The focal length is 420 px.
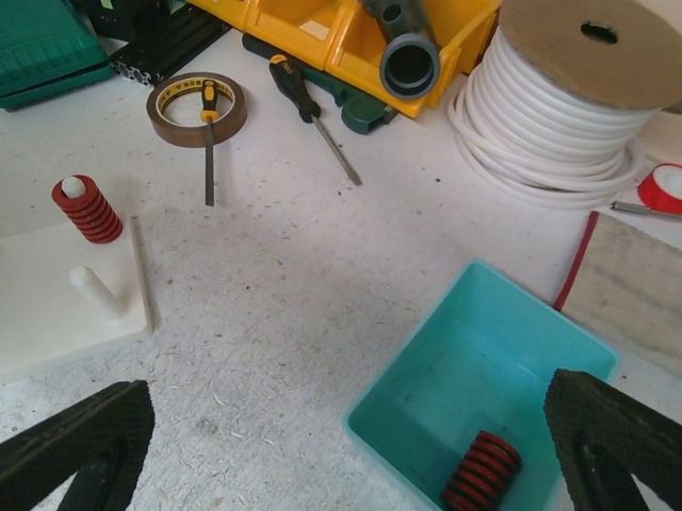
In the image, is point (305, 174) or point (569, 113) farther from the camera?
point (305, 174)

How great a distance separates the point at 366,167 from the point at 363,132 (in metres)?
0.04

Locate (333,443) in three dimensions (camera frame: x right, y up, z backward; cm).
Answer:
(-0.3, -12.8, -27.8)

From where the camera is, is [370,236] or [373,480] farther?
[370,236]

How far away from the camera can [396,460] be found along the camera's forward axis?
27.3cm

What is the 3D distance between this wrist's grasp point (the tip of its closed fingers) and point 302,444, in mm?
206

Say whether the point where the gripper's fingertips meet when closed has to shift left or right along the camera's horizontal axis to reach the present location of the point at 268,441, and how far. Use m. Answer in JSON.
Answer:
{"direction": "left", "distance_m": 0.048}

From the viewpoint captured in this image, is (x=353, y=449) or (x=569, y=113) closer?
(x=353, y=449)

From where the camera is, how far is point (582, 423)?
0.08 m

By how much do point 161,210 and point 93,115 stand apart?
15.5cm

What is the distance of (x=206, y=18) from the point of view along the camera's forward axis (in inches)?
19.90

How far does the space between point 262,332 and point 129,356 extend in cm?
9.7

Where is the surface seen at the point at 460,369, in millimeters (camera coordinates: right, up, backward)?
(92, -87, -310)

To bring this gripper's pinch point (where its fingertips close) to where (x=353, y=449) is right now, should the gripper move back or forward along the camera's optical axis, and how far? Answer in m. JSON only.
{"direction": "forward", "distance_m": 0.181}

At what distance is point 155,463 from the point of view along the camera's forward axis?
26.4cm

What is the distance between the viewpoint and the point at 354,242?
36.8 cm

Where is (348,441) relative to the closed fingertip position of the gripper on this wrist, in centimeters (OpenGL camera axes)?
(0.7, -9.4, -18.4)

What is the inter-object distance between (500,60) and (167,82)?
0.33 meters

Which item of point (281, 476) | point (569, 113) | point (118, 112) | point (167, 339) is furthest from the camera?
point (118, 112)

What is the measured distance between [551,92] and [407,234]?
0.17m

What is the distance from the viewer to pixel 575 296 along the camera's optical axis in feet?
1.10

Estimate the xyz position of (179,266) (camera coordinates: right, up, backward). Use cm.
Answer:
(-13.1, -1.1, -34.2)

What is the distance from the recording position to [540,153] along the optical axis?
0.38 metres

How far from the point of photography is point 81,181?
0.30 meters

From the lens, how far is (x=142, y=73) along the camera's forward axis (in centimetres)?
44.5

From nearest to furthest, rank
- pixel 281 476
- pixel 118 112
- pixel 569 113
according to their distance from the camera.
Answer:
pixel 281 476 → pixel 569 113 → pixel 118 112

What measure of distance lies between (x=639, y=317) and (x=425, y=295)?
0.555ft
